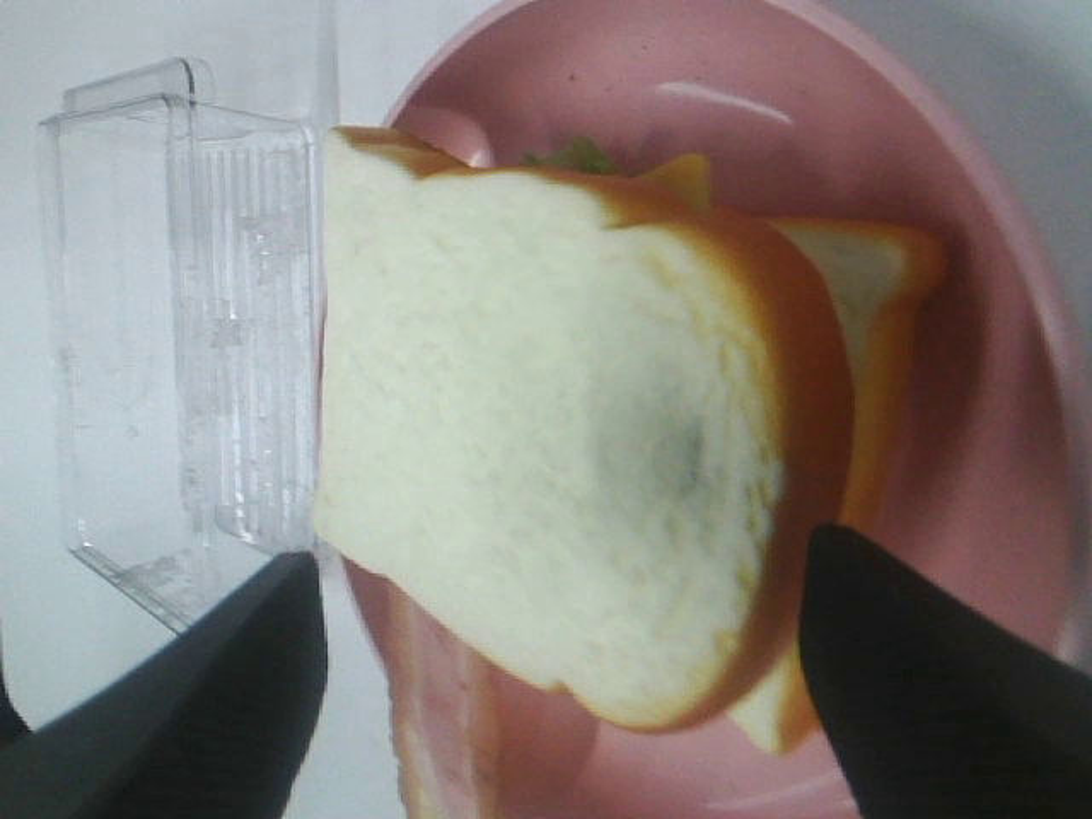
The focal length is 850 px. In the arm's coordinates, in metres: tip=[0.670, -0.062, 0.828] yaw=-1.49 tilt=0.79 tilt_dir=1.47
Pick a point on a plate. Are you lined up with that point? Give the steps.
Plate: pixel (813, 123)
Where the gripper would land if lowered vertically: (829, 457)
Gap right in the picture ≈ -0.004 m
Gap up in the picture ≈ 0.069 m
Picture right, in the arm's axes = (cos(yaw), sin(yaw)) = (cos(-1.49), sin(-1.49)) = (0.081, -0.997)
Picture up, in the arm's axes = (-sin(yaw), cos(yaw)) = (0.997, 0.081)
Move = gap right × picture right + gap up × picture up = -0.004 × (0.081, -0.997) + 0.069 × (0.997, 0.081) = (0.068, 0.010) m
Goal = tip + move = (0.670, -0.062) + (0.068, 0.010) = (0.738, -0.052) m
Length of the move = √(0.068² + 0.010²) = 0.069 m
Lined up (within 0.02 m)? 0.069 ≥ 0.02, so no
